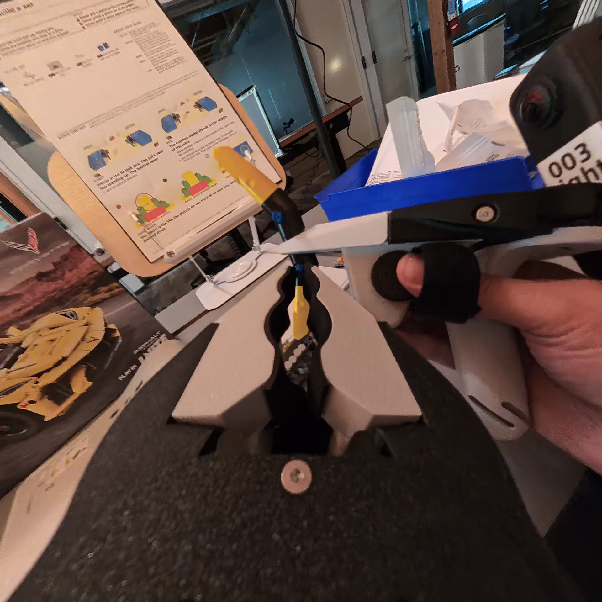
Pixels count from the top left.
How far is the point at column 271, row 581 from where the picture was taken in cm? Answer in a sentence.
The depth is 3.8 centimetres.
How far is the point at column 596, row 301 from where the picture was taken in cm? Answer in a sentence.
The depth is 8.9 centimetres.
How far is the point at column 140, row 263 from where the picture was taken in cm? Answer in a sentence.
The depth is 42.6 centimetres.
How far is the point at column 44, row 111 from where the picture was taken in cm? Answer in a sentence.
The depth is 39.1 centimetres.
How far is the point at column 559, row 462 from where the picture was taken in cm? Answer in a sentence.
The depth is 15.0 centimetres.
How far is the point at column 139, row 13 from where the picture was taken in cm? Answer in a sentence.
The depth is 43.6 centimetres.
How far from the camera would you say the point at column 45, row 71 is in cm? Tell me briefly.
39.5 centimetres from the camera.
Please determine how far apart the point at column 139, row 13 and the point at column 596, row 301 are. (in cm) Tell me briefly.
About 71.6 centimetres, straight-line.
